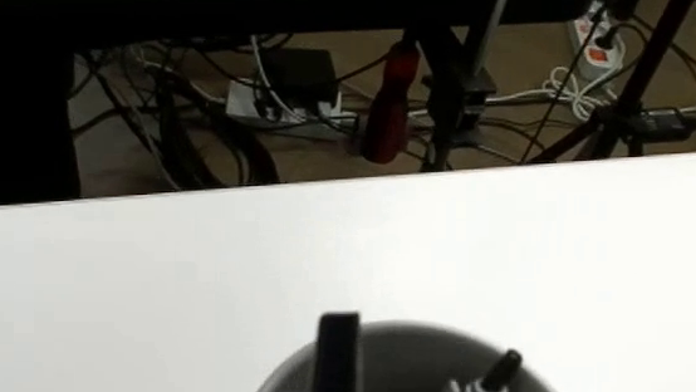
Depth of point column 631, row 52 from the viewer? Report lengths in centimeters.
189.0 cm

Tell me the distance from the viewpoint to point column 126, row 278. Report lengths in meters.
0.372 m

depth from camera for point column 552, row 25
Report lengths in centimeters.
194.4 cm

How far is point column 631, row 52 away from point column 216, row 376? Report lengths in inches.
67.1 in

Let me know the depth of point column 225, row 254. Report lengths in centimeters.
39.0 cm

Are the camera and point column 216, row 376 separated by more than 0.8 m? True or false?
False

